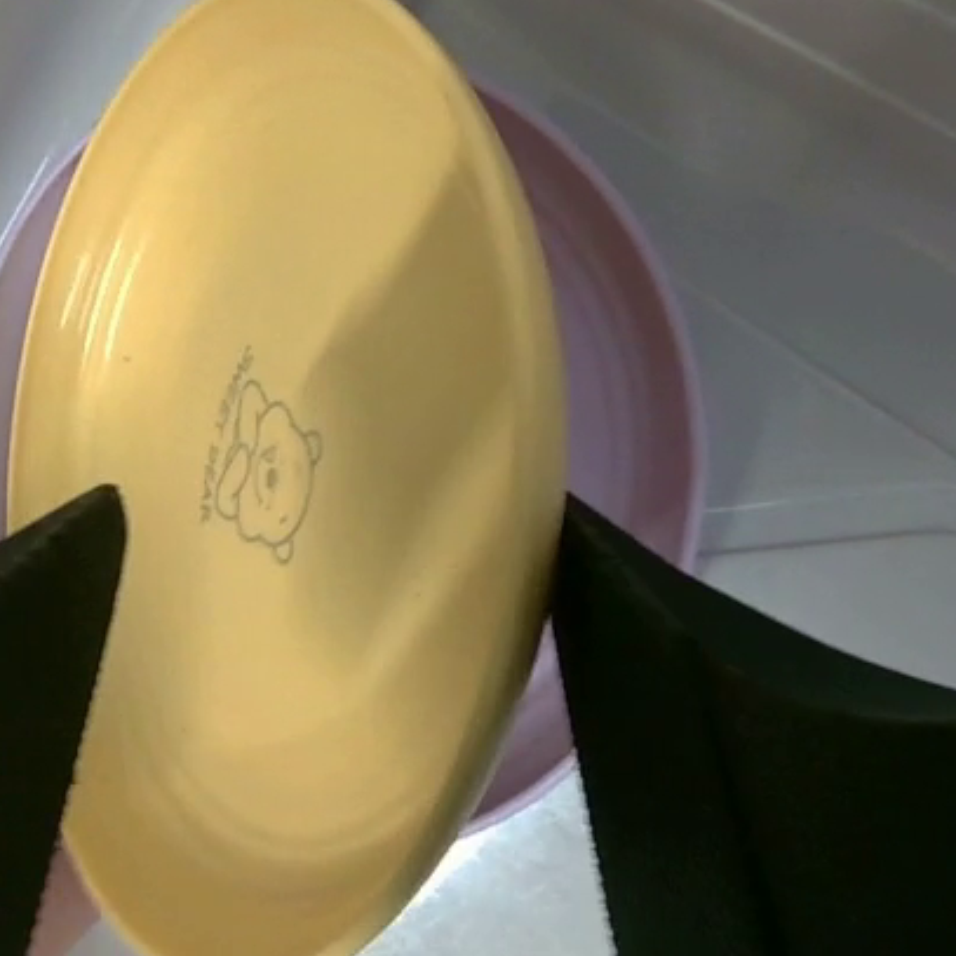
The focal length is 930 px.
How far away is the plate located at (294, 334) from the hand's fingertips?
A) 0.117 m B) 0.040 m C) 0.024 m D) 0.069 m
B)
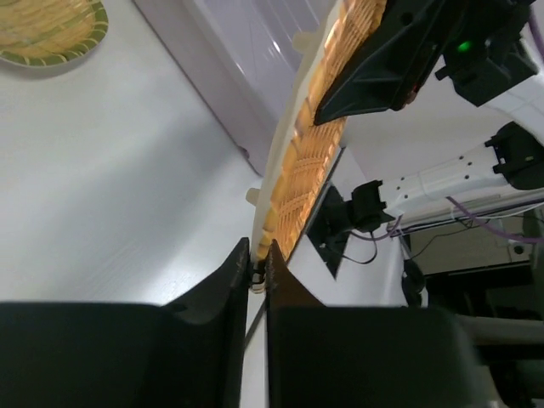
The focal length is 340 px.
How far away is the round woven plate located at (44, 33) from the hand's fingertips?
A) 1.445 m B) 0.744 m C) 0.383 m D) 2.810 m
C)
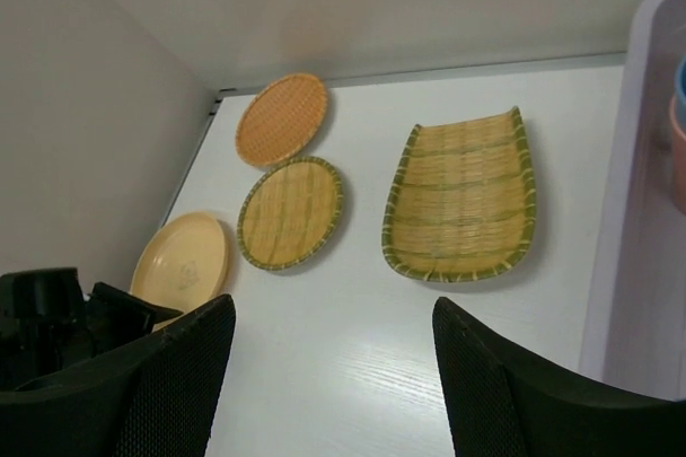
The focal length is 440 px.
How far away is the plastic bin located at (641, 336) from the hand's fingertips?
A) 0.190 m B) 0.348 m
B)
